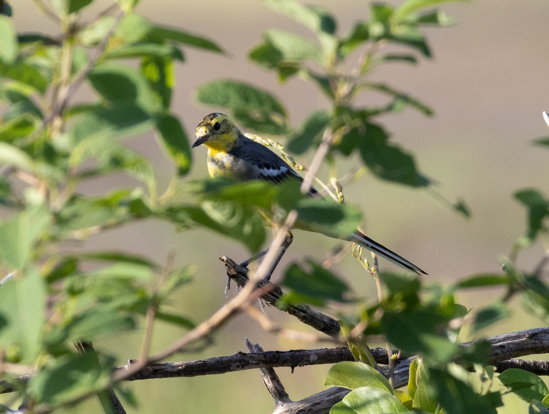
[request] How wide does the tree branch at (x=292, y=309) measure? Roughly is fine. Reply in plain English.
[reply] Side to side, the width of the tree branch at (x=292, y=309) is about 0.01 metres.
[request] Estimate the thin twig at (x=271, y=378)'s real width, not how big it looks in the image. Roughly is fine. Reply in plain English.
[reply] Side to side, the width of the thin twig at (x=271, y=378) is about 0.01 metres.
